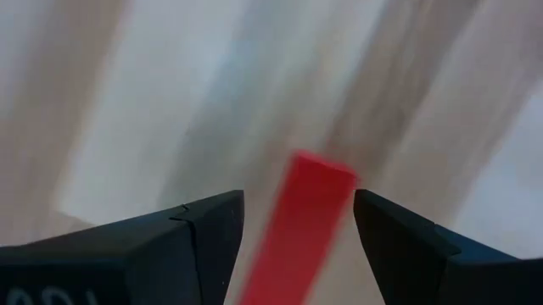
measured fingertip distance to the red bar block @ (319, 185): 0.9 inches
